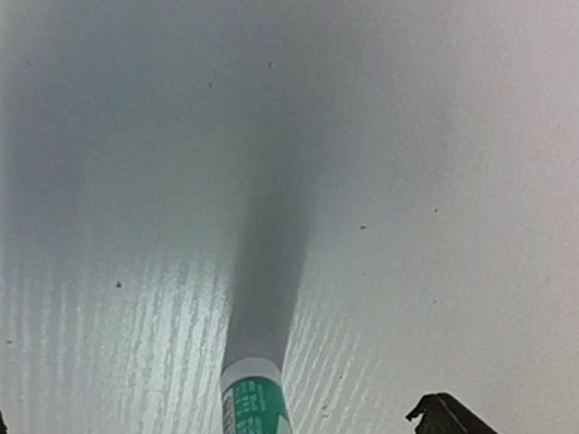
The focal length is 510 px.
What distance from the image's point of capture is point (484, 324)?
0.172m

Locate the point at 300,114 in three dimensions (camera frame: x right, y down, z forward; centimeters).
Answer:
(0.3, -2.9, 14.4)

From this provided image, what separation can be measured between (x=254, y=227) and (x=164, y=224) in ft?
0.086

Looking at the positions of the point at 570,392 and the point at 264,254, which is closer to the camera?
the point at 264,254

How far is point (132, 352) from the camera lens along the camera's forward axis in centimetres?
15.4

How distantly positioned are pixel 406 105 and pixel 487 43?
0.035 metres

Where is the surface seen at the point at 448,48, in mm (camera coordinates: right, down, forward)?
(50, -50, 146)

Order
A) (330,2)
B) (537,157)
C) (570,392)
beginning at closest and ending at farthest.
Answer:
1. (330,2)
2. (537,157)
3. (570,392)

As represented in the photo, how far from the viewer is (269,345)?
0.161 meters

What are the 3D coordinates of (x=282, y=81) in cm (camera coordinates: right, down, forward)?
(-0.1, -3.8, 14.1)

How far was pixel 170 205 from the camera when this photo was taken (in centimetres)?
14.5

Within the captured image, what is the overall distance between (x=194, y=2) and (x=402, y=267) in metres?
0.102

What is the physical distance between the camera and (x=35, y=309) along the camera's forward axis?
0.479 ft

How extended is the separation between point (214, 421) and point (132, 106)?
0.351 ft

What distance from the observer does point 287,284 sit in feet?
0.512

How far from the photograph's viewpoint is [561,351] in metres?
0.183

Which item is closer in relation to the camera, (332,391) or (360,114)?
(360,114)

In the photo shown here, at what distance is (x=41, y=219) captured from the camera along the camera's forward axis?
5.49 inches

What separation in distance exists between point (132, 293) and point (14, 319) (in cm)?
4.1

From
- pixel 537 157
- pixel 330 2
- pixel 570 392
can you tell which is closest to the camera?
pixel 330 2

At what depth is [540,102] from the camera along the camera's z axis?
6.12 inches

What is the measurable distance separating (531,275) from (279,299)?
91 mm

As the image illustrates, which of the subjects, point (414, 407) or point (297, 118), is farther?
point (414, 407)
